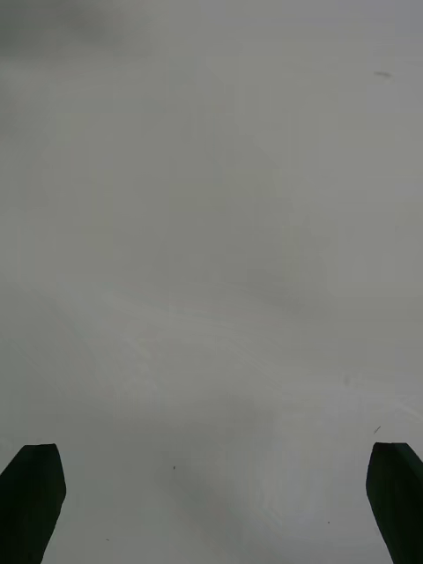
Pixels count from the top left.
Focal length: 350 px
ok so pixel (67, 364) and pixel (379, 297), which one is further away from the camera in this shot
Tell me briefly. Pixel (67, 364), by depth.
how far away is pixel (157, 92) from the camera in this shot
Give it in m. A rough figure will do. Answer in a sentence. It's roughly 0.17m from the lens.
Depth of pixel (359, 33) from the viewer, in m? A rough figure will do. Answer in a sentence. Its depth is about 0.15m.
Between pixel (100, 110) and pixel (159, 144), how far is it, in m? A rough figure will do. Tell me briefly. Roughly 0.04m in a straight line.
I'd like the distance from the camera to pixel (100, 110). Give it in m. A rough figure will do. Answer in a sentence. The camera is 0.18m from pixel (100, 110).
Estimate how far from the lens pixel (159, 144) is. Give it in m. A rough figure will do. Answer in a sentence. Pixel (159, 144) sits about 0.17m away.
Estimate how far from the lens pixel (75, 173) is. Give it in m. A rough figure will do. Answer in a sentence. The depth is 0.18m.
